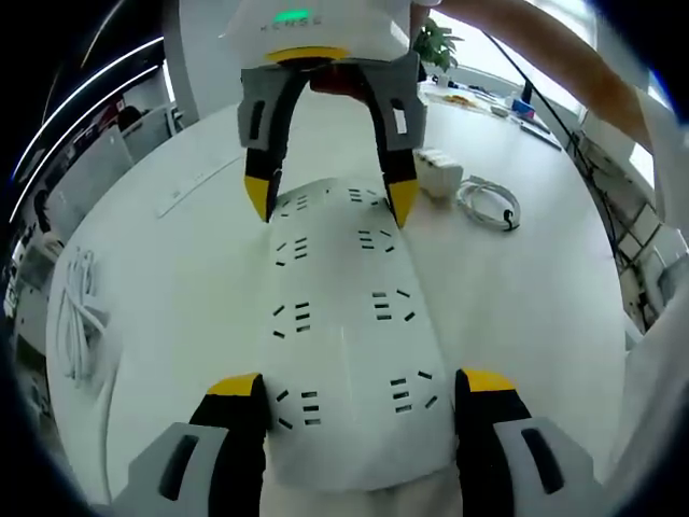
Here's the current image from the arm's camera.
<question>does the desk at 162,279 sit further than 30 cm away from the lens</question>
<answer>no</answer>
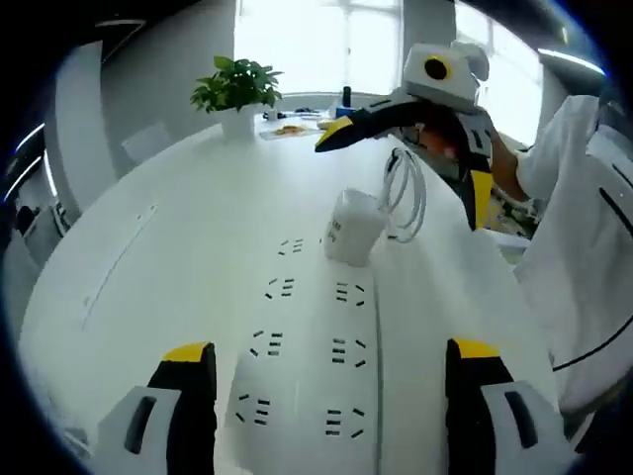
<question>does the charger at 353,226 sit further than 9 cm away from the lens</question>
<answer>yes</answer>
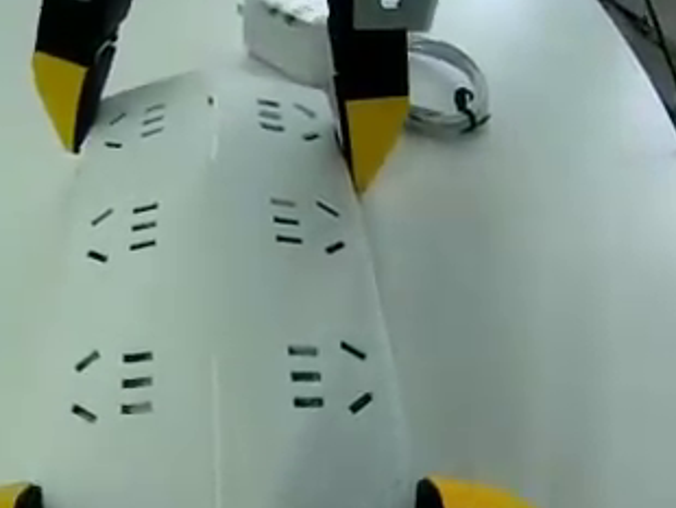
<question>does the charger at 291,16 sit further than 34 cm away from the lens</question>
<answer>no</answer>
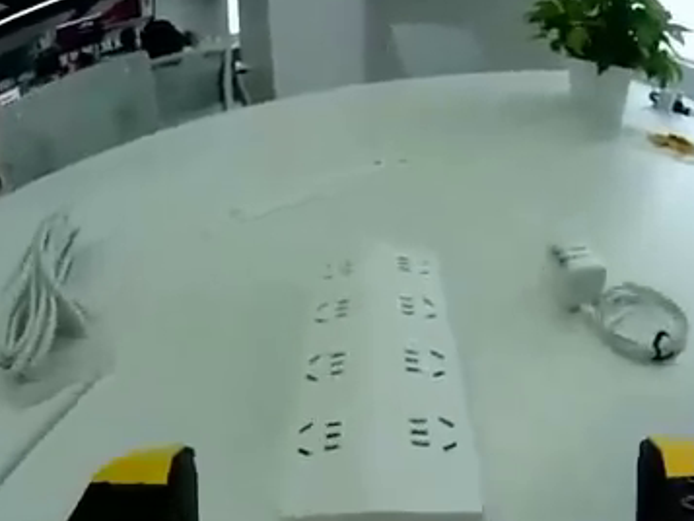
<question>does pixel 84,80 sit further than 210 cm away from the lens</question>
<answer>no</answer>
